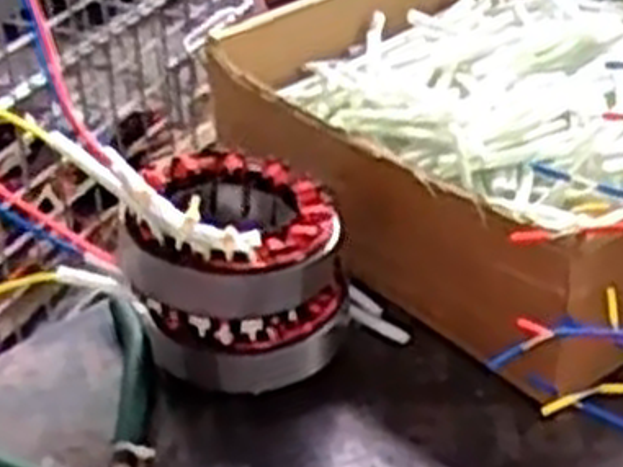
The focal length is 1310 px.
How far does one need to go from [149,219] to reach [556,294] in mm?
164

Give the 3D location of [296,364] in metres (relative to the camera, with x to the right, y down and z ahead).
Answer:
(-0.006, 0.056, 0.557)

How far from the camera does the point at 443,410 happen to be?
0.552 meters

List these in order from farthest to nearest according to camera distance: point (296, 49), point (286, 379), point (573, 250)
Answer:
point (296, 49) > point (286, 379) > point (573, 250)

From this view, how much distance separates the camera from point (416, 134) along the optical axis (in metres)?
0.589

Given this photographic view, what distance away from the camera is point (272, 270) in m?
0.518

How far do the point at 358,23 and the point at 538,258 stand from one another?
218 millimetres

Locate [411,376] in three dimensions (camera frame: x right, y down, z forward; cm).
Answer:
(4.4, 6.3, 57.3)

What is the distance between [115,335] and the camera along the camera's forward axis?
1.972 ft

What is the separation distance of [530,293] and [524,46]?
6.88 inches

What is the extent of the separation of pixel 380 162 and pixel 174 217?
0.303 feet

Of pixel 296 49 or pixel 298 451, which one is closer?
pixel 298 451

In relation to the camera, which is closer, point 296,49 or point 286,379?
point 286,379

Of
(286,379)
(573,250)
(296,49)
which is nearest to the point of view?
(573,250)

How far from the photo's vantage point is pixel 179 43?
1478 millimetres

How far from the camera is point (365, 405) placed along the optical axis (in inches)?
21.98

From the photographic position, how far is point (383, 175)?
55.9 cm

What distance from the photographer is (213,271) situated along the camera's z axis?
20.30 inches

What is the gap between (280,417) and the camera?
1.825 ft

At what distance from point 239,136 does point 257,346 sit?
124 millimetres

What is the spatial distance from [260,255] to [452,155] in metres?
0.106

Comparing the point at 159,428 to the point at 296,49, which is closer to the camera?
the point at 159,428

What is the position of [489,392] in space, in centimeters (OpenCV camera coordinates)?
(7.7, 6.9, 56.1)
